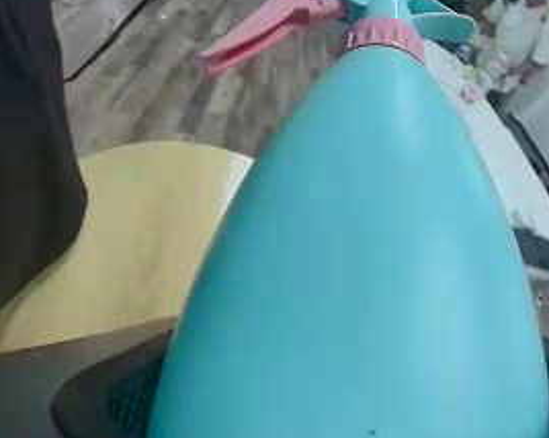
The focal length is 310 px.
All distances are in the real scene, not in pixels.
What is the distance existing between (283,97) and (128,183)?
174.1cm

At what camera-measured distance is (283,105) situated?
201.5 cm

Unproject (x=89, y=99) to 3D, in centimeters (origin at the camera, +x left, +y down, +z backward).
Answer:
(99.0, -57.3, -149.4)

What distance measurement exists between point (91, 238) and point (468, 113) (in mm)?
1455

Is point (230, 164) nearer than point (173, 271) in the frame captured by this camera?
No

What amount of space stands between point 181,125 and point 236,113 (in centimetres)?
36.0

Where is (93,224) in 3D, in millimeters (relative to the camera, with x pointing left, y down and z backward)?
(288, 15, -488)

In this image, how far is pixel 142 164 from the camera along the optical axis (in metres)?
0.563

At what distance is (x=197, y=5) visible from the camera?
226.4cm

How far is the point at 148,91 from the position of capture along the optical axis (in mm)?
1660

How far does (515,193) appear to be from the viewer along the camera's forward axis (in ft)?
3.104

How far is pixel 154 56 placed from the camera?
5.909ft

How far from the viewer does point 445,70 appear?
4.667 ft

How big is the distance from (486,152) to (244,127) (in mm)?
1311

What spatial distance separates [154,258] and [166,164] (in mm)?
179

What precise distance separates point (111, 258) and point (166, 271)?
86 millimetres

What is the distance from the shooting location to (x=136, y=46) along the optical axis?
5.854 ft

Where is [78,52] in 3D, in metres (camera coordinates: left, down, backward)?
(1.201, -0.905, -1.596)

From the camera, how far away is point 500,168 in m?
1.008
